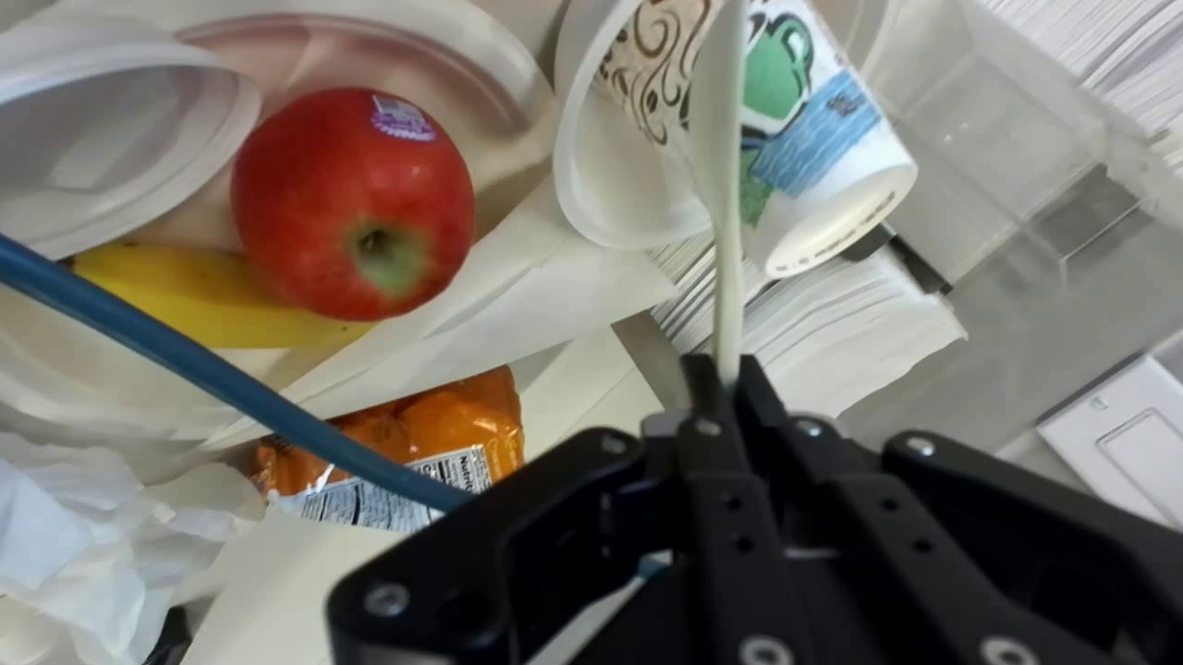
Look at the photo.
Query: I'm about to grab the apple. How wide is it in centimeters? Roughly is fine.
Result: 7
